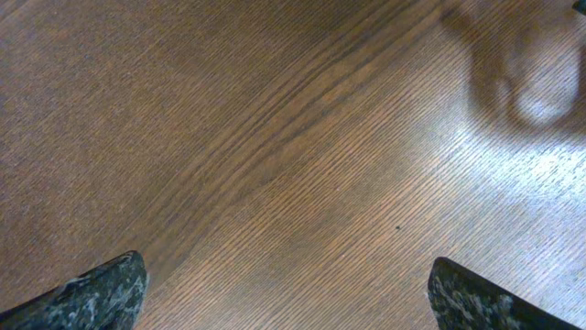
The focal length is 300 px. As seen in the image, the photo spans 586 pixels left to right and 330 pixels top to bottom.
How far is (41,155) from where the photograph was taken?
0.175 m

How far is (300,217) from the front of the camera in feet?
0.599

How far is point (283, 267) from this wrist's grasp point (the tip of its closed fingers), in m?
0.092

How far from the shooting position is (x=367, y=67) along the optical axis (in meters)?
0.184

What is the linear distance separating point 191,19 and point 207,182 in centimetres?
9.9

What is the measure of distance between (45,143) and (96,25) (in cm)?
7.7

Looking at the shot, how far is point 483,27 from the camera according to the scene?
0.615 feet

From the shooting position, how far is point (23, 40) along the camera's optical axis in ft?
0.573

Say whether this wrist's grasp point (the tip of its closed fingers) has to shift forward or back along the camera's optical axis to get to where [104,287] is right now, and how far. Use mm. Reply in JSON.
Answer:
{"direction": "back", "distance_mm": 23}

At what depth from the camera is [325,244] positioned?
18.3cm

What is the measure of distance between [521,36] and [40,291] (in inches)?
13.25

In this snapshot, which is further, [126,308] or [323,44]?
[323,44]

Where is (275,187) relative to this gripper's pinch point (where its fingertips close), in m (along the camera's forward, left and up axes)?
(0.087, 0.010, 0.020)

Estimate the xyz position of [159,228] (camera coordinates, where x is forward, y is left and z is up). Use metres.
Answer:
(0.179, 0.081, -0.038)

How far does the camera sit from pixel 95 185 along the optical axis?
0.177m

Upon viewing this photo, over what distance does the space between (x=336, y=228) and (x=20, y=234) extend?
0.189 metres

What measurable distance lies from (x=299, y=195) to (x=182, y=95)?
0.093m

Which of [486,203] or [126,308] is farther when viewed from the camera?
[486,203]

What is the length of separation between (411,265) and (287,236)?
0.081m

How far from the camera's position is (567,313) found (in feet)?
0.628

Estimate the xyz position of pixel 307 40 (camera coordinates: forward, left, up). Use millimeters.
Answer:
(182, -8, 77)

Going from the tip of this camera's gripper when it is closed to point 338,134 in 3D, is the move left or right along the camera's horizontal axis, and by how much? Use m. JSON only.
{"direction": "right", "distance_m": 0.029}

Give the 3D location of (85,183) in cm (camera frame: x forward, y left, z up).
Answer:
(17.6, 12.5, -1.1)

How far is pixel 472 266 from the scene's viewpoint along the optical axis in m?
0.188
